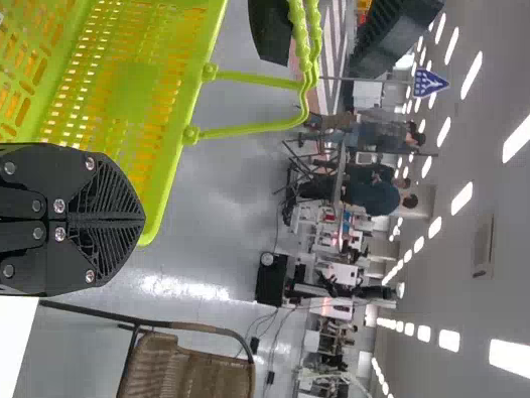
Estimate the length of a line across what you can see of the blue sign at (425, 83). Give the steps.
Real size ≈ 45.9 cm
Edge pixels: (414, 82), (447, 85)
Apparent size = √((447 − 414)² + (85 − 82)²) = 33 px
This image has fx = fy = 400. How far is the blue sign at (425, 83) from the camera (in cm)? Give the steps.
Distance from the camera = focal length × real size ÷ apparent size = 400 × 45.9 ÷ 33 = 556.4 cm
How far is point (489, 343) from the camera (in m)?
4.520
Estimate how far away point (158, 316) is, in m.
2.371
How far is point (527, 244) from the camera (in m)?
3.925
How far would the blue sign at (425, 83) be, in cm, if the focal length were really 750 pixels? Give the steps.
Distance from the camera = focal length × real size ÷ apparent size = 750 × 45.9 ÷ 33 = 1043.2 cm
